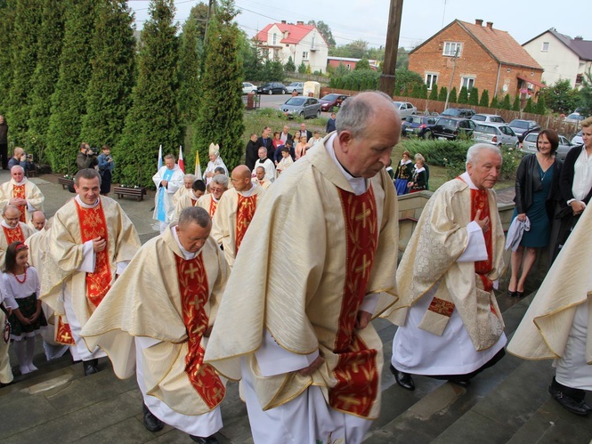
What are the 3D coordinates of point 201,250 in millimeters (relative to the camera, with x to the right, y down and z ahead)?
(-735, 222, 4123)

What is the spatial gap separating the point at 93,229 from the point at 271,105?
117 feet

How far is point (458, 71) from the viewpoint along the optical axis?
47.9m

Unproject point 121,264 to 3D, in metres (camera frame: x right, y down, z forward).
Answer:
(-1.83, 0.45, 5.56)

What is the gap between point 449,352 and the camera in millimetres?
4289

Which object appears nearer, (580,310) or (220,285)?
(580,310)

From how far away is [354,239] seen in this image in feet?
8.07

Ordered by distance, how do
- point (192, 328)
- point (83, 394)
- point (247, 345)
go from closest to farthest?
point (247, 345) → point (192, 328) → point (83, 394)

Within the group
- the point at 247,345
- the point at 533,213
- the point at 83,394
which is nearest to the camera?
the point at 247,345

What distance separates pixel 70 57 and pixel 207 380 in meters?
14.6

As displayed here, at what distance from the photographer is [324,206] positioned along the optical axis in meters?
2.32

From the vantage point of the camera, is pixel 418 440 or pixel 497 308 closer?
pixel 418 440

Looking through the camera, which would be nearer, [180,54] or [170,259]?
[170,259]

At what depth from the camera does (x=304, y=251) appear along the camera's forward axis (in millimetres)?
2226

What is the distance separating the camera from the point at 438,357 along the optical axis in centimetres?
433

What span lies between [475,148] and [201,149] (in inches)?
475

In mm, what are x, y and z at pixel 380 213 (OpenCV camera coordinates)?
(425, -45, 2647)

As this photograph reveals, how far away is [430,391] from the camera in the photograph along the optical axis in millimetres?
4451

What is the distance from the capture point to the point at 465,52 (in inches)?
1864

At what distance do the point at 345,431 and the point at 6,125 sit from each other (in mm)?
17284

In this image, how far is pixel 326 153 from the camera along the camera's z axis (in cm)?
239

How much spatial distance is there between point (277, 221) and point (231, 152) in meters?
13.5

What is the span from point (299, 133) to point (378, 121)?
46.8 ft
